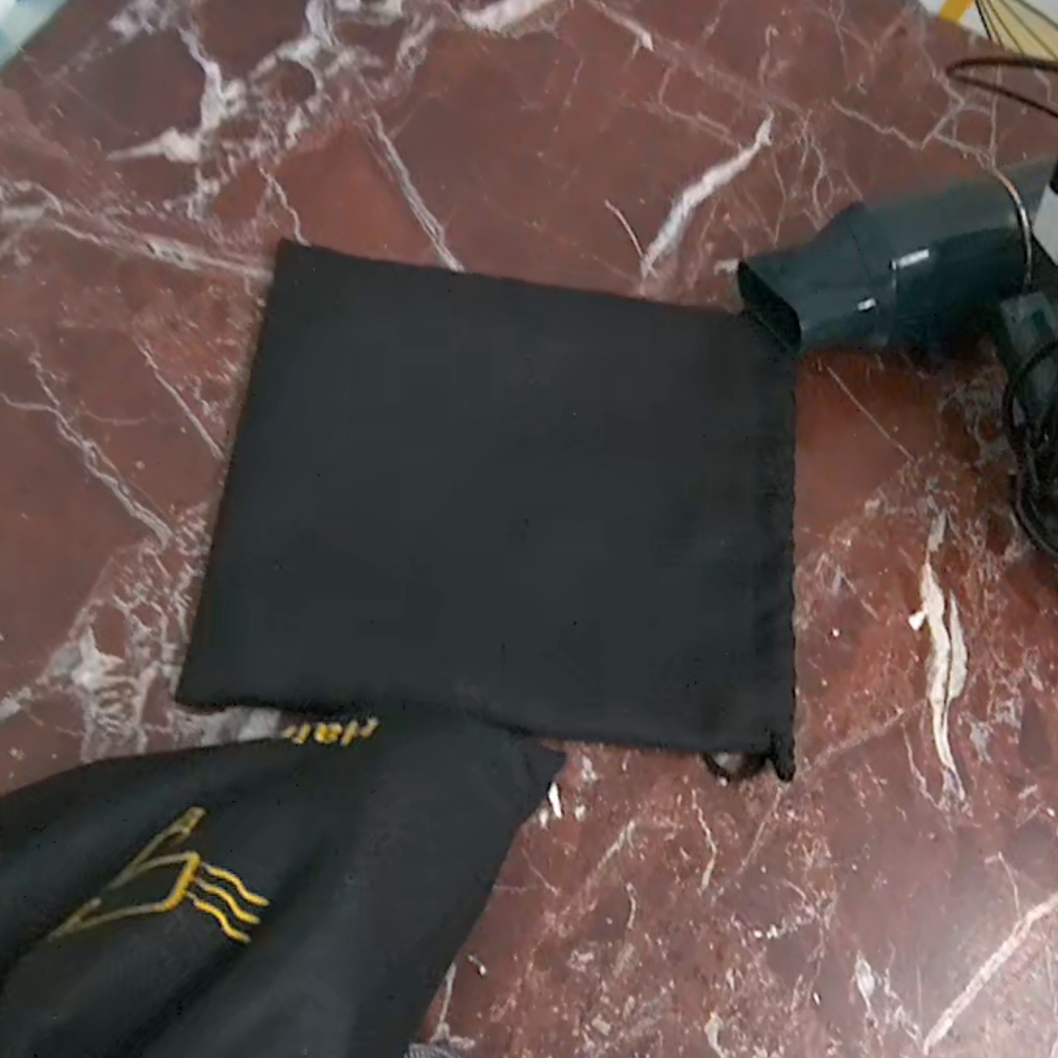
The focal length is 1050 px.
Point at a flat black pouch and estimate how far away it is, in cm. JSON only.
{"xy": [497, 513], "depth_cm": 46.2}
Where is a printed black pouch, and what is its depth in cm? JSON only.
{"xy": [128, 996], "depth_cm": 25.2}
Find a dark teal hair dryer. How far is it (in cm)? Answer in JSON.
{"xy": [896, 268], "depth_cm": 47.2}
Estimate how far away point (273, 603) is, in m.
0.432
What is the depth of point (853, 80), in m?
0.590
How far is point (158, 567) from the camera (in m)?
0.435
